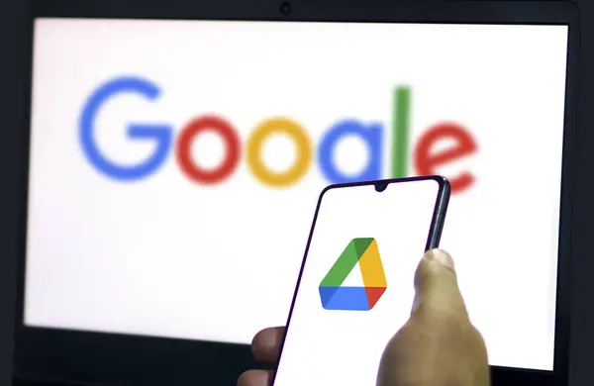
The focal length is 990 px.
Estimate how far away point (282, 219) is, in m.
0.61
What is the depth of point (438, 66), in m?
0.60
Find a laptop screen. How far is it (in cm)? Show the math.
Pixel: (261, 152)
Edges: (32, 176), (558, 152)
Size in pixels = sqrt((558 - 32)^2 + (176 - 152)^2) = 527 px
True size: about 33.0 cm
Depth = focal length * true size / size in pixels = 990 * 33.0 / 527 = 62.0 cm
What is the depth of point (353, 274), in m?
0.51
